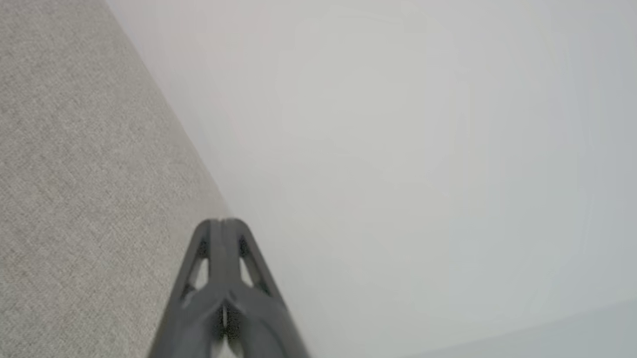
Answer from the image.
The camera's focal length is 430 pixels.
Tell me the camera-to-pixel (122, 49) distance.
32.4 centimeters.

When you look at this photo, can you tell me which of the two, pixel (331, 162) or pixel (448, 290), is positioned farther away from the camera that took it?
Pixel (448, 290).

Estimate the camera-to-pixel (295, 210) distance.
71.9 centimeters.

